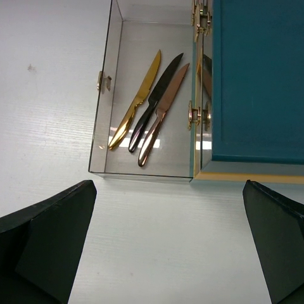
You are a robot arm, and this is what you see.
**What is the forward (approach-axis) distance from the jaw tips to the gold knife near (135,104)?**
Approx. 11.2 inches.

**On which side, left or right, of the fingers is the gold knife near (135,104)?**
left

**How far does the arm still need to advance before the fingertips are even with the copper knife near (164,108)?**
About 10.9 inches.

